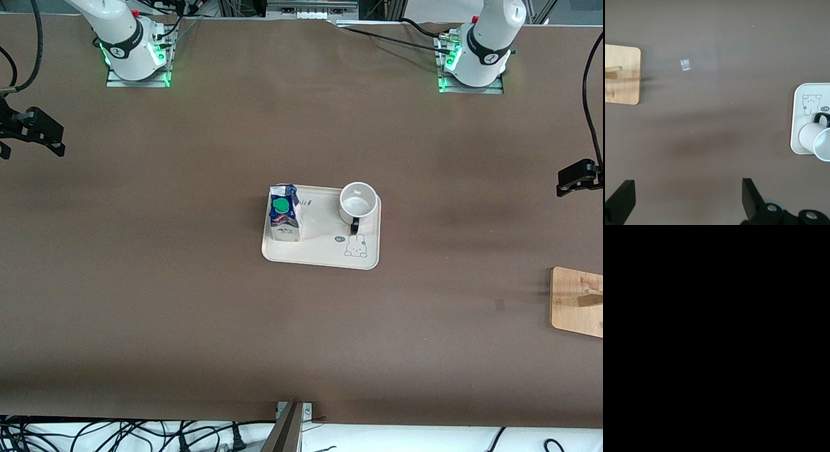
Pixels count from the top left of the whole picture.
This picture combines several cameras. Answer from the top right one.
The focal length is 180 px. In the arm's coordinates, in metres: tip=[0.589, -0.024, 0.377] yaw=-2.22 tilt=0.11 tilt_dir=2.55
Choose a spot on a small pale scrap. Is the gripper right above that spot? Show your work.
Small pale scrap: at (685, 64)
Where the gripper would land: (696, 110)
Offset right in the image: about -0.028 m
Offset up in the image: about 0.133 m
Image right, in the arm's axes = (cos(yaw), sin(yaw)) = (cos(-2.22), sin(-2.22)) = (-0.605, -0.797)
Image up, in the arm's axes = (-sin(yaw), cos(yaw)) = (0.797, -0.605)
Move = offset right * image right + offset up * image up = -0.028 * (-0.605, -0.797) + 0.133 * (0.797, -0.605) = (0.123, -0.058) m
Goal = tip + move = (0.589, -0.024) + (0.123, -0.058) = (0.712, -0.082) m
Distance to move = sqrt(0.123^2 + (-0.058)^2) = 0.136 m
Lined up (within 0.02 m)? 0.136 >= 0.02, so no
